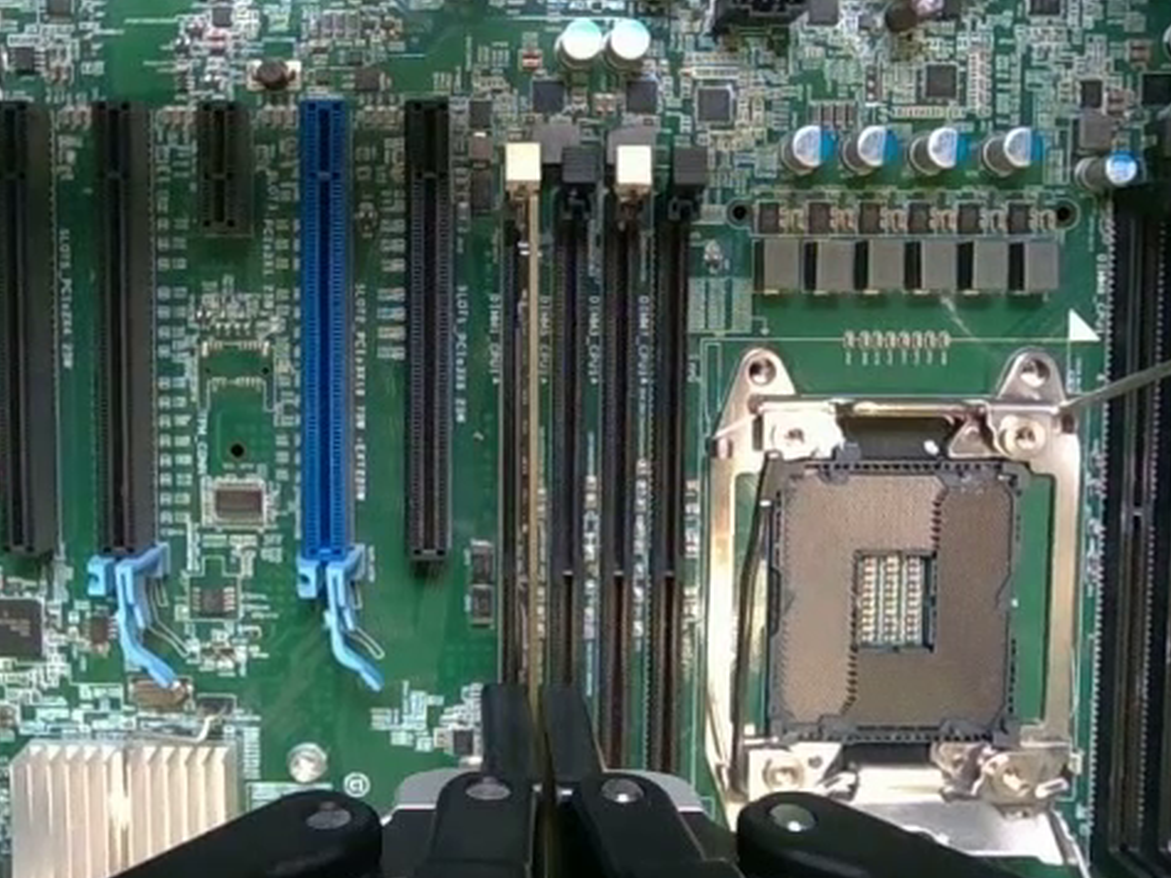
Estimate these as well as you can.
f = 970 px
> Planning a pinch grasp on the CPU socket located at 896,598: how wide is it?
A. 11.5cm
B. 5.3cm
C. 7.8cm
C. 7.8cm
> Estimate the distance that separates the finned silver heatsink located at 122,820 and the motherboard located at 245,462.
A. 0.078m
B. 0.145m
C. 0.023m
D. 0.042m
A. 0.078m
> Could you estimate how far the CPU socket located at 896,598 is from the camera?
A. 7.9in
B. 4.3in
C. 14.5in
A. 7.9in
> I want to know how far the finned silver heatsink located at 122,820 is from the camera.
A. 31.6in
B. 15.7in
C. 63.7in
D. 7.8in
D. 7.8in
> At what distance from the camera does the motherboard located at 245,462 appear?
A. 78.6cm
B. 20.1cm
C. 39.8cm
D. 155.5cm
B. 20.1cm
